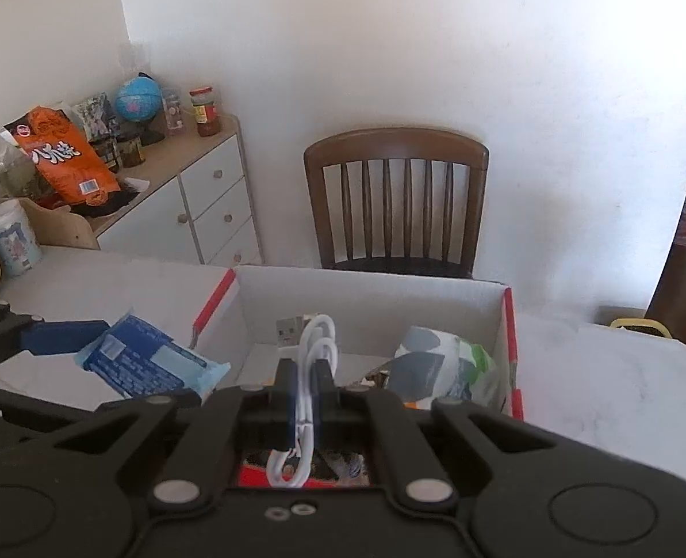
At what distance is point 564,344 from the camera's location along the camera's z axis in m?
0.446

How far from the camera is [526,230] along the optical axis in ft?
3.558

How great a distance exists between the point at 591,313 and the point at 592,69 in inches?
28.39

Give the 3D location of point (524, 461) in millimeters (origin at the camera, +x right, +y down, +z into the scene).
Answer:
(31, 31, 64)

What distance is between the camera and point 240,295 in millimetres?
440

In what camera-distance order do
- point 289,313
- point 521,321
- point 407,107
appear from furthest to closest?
point 407,107
point 521,321
point 289,313

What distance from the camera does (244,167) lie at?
1196 millimetres

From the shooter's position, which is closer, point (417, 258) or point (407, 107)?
point (407, 107)

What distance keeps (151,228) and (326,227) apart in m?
0.449

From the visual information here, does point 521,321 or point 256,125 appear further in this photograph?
point 256,125

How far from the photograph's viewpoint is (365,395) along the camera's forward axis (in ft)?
0.325

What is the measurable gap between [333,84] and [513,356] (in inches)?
35.18

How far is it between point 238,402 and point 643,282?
4.376 feet

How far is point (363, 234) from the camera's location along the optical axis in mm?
1146

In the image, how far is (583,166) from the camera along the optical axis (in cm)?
93.1

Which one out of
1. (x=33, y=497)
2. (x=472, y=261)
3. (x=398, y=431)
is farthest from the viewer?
(x=472, y=261)

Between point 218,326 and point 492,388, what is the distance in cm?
25.5

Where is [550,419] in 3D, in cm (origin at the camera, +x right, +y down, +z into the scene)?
(20.6, 13.7, 37.1)

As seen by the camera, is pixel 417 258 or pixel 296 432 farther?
pixel 417 258

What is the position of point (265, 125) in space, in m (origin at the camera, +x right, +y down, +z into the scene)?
(-0.209, -0.425, 1.120)

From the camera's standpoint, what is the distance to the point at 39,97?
0.804m

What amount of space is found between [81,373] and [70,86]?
34.35 inches

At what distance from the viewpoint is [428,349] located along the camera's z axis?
33.2 cm
